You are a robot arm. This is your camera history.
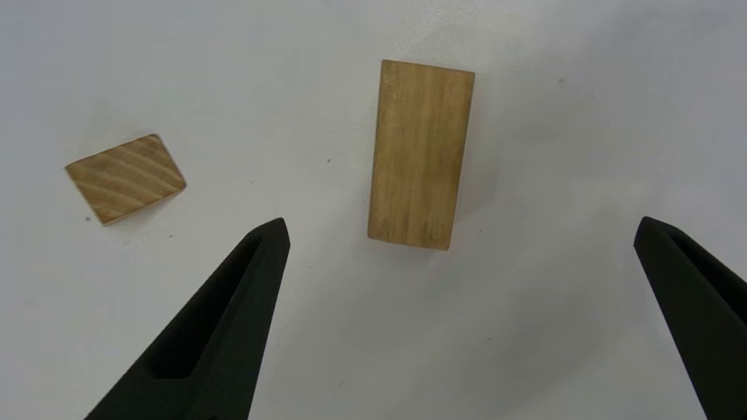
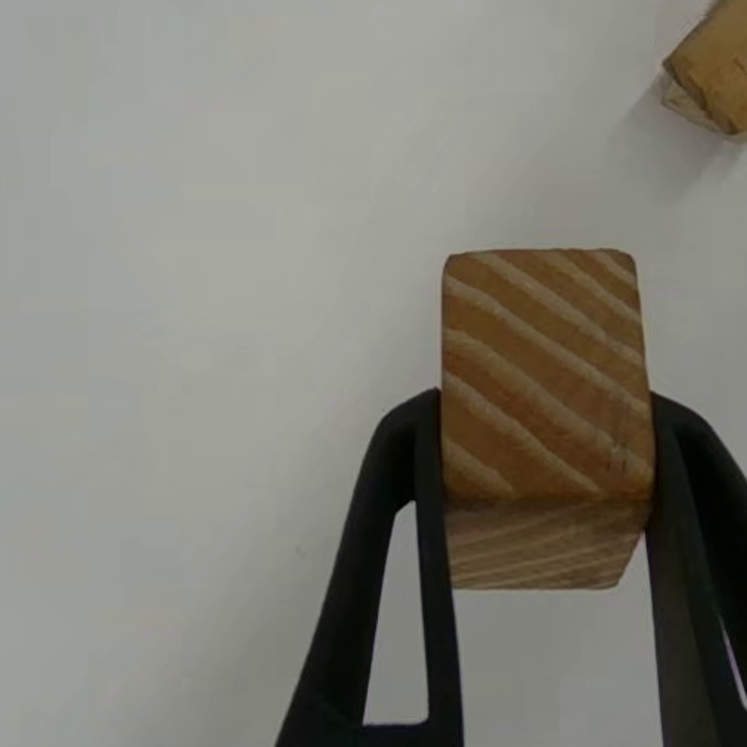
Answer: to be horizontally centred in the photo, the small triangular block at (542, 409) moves left.
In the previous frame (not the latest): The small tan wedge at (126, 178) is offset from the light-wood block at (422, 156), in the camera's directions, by 11.8 cm to the left, 0.2 cm down and 3.1 cm forward.
